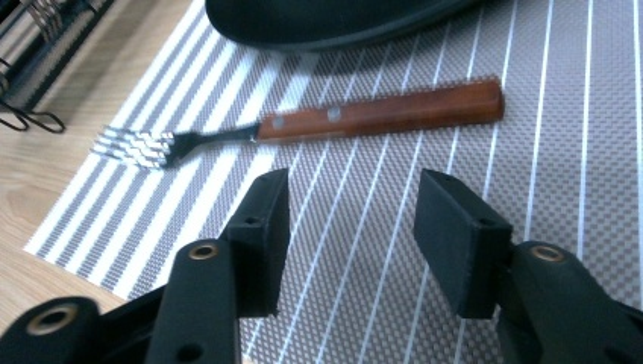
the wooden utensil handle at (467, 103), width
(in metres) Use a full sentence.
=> From the image, the width of the wooden utensil handle at (467, 103) is estimated at 0.013 metres.
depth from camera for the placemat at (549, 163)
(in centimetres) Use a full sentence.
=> From where the picture was taken, the placemat at (549, 163) is about 10.4 centimetres away.
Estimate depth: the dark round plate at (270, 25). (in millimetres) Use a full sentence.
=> The range from the camera to the dark round plate at (270, 25) is 185 millimetres.
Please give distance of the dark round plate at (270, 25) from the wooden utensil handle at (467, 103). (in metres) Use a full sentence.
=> The vector from the dark round plate at (270, 25) to the wooden utensil handle at (467, 103) has a length of 0.122 metres.
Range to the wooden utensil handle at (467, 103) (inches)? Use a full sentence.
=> From where the picture was taken, the wooden utensil handle at (467, 103) is about 4.5 inches away.
